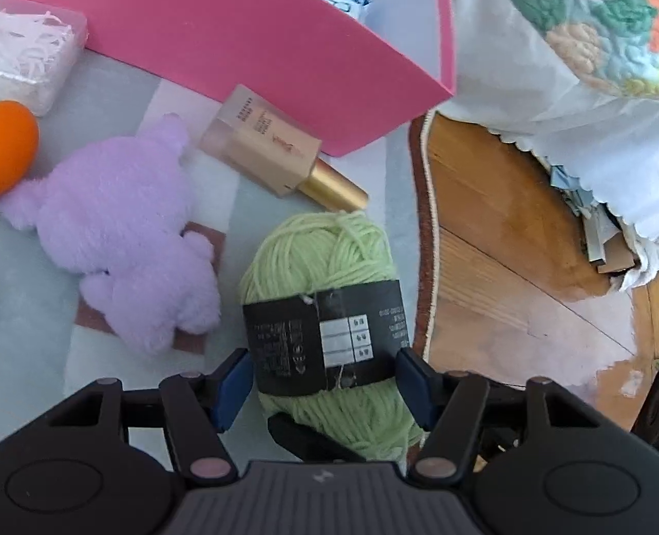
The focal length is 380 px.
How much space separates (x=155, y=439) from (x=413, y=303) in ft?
0.686

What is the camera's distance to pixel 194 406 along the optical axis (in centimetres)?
8.2

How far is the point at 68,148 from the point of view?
0.163 m

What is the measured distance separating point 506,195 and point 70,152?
1.595 feet

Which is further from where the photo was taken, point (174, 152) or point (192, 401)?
point (174, 152)

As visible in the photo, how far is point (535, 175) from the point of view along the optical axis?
22.47 inches

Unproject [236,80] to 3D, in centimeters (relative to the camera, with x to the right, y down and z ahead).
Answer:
(-5.6, -11.2, 20.6)

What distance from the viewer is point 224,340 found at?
197mm

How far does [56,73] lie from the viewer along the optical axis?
0.476 ft

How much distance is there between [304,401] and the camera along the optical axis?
153 millimetres

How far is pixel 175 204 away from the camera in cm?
16.5

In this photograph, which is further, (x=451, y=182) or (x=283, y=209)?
(x=451, y=182)

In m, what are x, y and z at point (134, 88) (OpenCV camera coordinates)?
(-0.118, -0.109, 0.193)

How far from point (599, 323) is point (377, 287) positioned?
2.512 feet

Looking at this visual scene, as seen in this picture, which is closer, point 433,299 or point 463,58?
point 433,299

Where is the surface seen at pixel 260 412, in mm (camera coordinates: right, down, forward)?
(-38, 80, 198)

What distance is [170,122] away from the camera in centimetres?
18.1

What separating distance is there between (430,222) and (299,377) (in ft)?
0.744

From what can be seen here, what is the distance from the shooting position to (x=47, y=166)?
15.5cm

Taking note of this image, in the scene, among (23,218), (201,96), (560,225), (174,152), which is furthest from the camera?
(560,225)

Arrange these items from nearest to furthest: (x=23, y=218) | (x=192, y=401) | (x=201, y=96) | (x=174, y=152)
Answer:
(x=192, y=401), (x=23, y=218), (x=174, y=152), (x=201, y=96)

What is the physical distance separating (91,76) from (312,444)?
23.3 cm

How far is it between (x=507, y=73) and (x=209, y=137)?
31.7 cm
